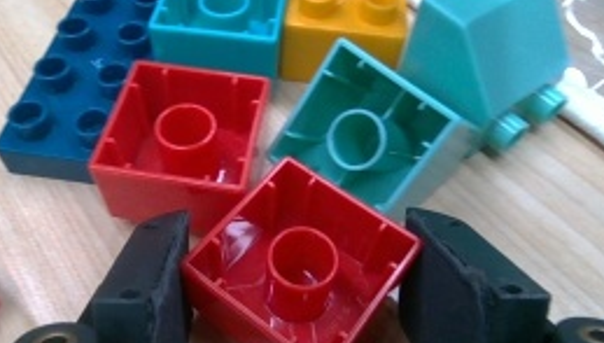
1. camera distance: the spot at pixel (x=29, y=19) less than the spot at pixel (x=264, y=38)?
Nope
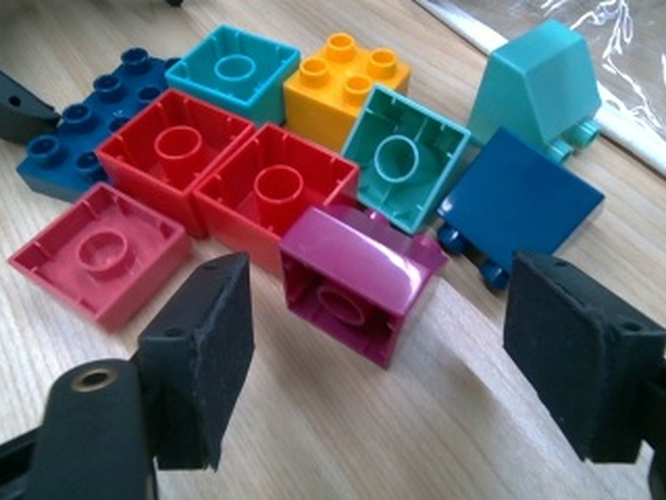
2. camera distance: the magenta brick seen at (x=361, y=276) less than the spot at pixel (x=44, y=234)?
Yep
